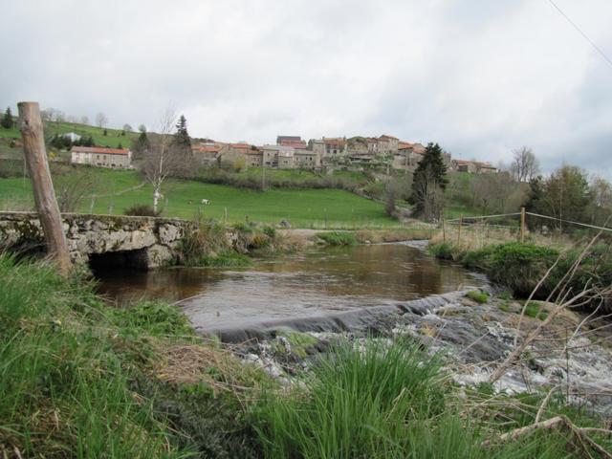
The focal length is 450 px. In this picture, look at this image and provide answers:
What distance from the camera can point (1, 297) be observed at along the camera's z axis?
313 cm

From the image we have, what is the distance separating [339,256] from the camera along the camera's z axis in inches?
782

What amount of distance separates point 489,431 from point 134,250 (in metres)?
12.4

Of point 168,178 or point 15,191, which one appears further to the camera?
point 168,178

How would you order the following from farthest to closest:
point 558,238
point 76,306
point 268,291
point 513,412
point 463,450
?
1. point 558,238
2. point 268,291
3. point 76,306
4. point 513,412
5. point 463,450

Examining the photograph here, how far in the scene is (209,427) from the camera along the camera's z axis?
8.29ft

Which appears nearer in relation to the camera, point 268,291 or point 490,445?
point 490,445

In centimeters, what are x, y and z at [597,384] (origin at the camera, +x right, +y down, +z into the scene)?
(431, 230, 666)

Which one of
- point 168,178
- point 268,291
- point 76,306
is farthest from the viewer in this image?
point 168,178

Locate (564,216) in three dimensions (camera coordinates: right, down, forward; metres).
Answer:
(17.93, -0.90, 31.25)

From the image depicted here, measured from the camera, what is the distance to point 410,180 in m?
69.2

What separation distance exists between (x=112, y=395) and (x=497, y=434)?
2112 mm

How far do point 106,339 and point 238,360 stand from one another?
1.25 meters

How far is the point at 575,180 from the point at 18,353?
39.1 metres

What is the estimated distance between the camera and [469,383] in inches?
151

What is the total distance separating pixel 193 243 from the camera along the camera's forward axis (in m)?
14.7

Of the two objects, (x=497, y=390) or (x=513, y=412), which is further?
(x=497, y=390)

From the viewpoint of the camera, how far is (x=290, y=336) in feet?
22.4

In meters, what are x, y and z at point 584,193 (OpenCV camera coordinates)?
(21.93, -2.82, 35.47)

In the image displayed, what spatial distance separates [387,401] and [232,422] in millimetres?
935

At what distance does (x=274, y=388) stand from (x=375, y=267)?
13554mm

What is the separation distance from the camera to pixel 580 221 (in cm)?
3105

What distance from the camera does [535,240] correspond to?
57.0ft
